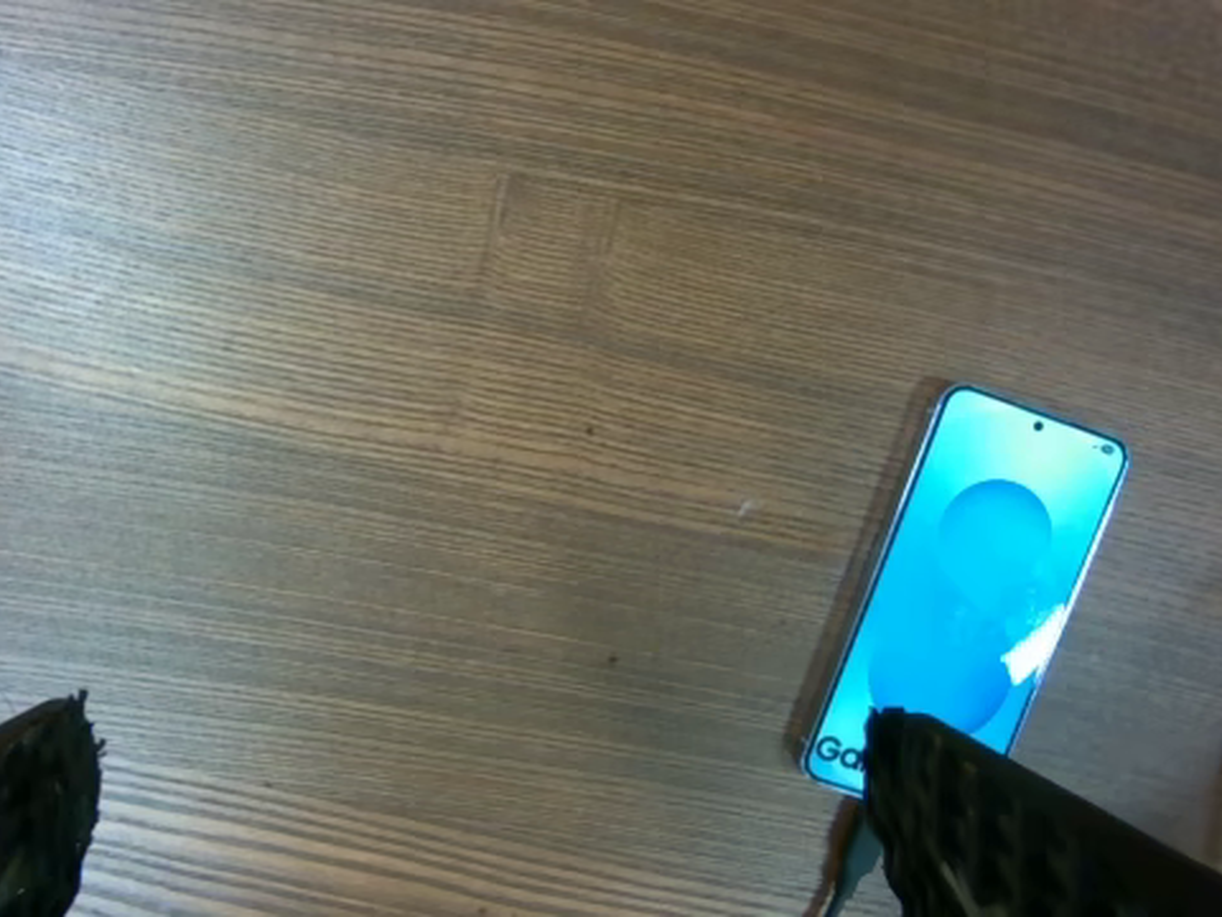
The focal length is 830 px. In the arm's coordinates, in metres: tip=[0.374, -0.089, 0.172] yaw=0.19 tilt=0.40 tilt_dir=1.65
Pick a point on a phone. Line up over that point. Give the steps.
Phone: pixel (1001, 510)
Where the gripper would land: (469, 527)
Offset right in the image ≈ 0.182 m
Offset up in the image ≈ 0.006 m
Image right, in the arm's axes = (cos(yaw), sin(yaw)) = (cos(0.19), sin(0.19)) = (0.982, 0.189)
Image up, in the arm's axes = (-sin(yaw), cos(yaw)) = (-0.189, 0.982)
Move = offset right × image right + offset up × image up = 0.182 × (0.982, 0.189) + 0.006 × (-0.189, 0.982) = (0.178, 0.040) m
New position = tip + move = (0.374, -0.089) + (0.178, 0.040) = (0.552, -0.049) m
Distance to move = √(0.178² + 0.040²) = 0.182 m
Lined up before moving (within 0.02 m)? 0.182 ≥ 0.02, so no
